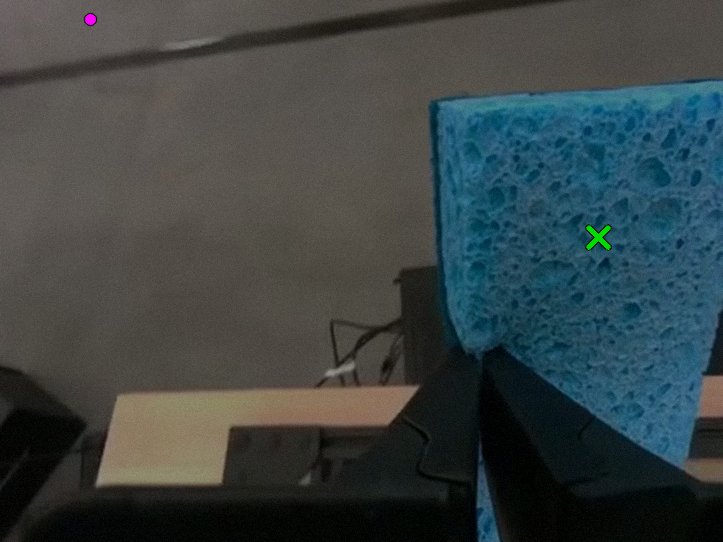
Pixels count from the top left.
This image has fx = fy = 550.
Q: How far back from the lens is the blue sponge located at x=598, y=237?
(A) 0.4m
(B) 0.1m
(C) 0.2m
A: (B)
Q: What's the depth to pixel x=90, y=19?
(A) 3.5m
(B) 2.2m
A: (B)
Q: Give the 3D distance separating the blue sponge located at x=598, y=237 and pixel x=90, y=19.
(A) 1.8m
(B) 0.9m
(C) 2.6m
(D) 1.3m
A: (C)
